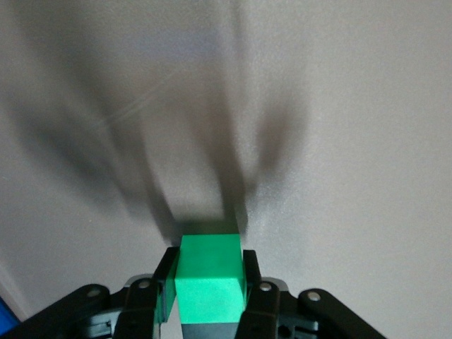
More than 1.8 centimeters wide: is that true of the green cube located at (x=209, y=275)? yep
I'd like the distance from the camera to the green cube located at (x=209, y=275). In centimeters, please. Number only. 13.4
